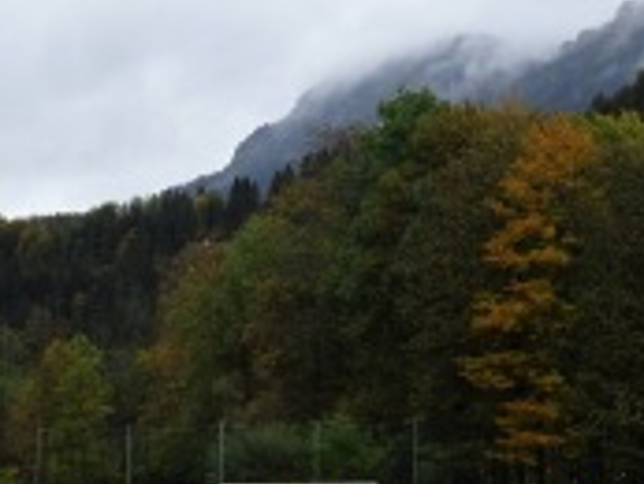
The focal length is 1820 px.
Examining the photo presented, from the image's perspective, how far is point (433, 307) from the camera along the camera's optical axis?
261 ft

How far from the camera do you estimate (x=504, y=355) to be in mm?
77365

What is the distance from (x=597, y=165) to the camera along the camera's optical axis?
7876cm

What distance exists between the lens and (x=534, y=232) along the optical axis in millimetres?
77731

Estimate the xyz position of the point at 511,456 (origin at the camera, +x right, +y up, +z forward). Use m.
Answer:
(7.99, -9.04, 77.14)

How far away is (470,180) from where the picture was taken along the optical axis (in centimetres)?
8021

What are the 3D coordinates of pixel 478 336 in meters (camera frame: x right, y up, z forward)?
(6.75, -4.12, 79.21)

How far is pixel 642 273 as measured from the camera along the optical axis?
76.7 metres

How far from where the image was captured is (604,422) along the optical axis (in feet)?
247

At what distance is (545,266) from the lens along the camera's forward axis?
7755cm

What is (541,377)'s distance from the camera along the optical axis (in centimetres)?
7648

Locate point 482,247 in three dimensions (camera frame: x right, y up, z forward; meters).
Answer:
(6.91, -0.25, 79.20)
